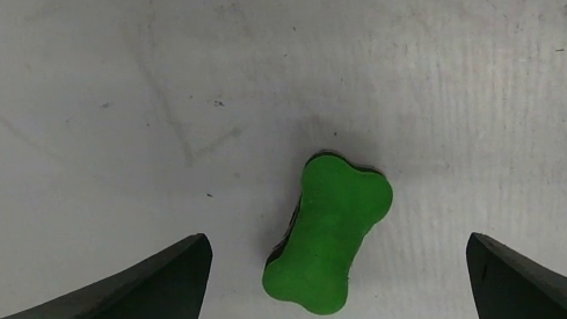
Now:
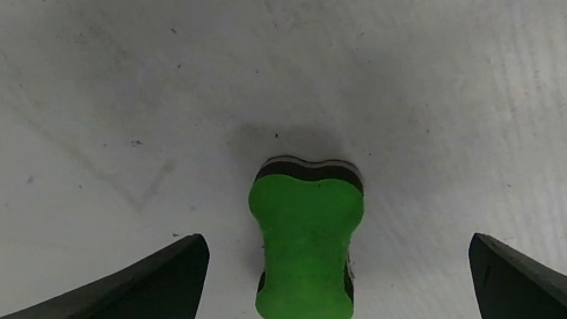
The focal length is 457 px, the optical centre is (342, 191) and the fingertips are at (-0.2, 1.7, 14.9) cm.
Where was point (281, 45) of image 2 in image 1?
[367, 66]
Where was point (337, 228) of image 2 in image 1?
[364, 216]
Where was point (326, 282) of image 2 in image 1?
[335, 266]
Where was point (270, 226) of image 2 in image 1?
[311, 199]
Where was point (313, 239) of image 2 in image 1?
[340, 222]
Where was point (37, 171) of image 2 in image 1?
[117, 100]
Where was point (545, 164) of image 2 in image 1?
[522, 218]
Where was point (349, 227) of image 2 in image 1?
[373, 219]
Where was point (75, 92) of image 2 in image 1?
[191, 47]
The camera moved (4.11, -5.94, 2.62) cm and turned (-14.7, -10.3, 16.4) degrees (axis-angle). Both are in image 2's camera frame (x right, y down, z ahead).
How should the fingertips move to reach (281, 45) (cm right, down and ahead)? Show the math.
In image 1: (367, 66)
Lens distortion: small
Corrected for the turn = (367, 66) rotated by (14.7, 10.3, -16.4) degrees = (398, -91)
Disparity in y = -91 − 45 = -136 px
Pixels from centre = -91 − 191 = -282 px
Depth = (focal length × move down − pixels from centre × move ahead) / disparity = (457 × (-5.94) − (-282) × 2.62) / (-136) = (-2714.58 − (-738.84)) / (-136) = -1975.74 / (-136) = 14.5 cm
Right of the camera = (x − centre x) × depth / focal length = (281 − 342) × 14.5 / 457 = -1.9 cm
Down from the camera = (y − centre y) × depth / focal length = (45 − 191) × 14.5 / 457 = -4.6 cm
Offset = (right, down, depth) − fingertips = (-1.9, -4.6, 14.5) − (-0.2, 1.7, 14.9) = (-1.7, -6.3, -0.4) cm
Between the fingers? no
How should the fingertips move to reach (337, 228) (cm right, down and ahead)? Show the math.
In image 1: (364, 216)
Lens distortion: small
Corrected for the turn = (364, 216) rotated by (14.7, 10.3, -16.4) degrees = (438, 78)
Disparity in y = 78 − 228 = -150 px
Pixels from centre = 78 − 191 = -113 px
Depth = (focal length × move down − pixels from centre × move ahead) / disparity = (457 × (-5.94) − (-113) × 2.62) / (-150) = (-2714.58 − (-296.06)) / (-150) = -2418.52 / (-150) = 16.1 cm
Right of the camera = (x − centre x) × depth / focal length = (337 − 342) × 16.1 / 457 = -0.2 cm
Down from the camera = (y − centre y) × depth / focal length = (228 − 191) × 16.1 / 457 = 1.3 cm
Offset = (right, down, depth) − fingertips = (-0.2, 1.3, 16.1) − (-0.2, 1.7, 14.9) = (0.0, -0.4, 1.2) cm
Between the fingers? maybe
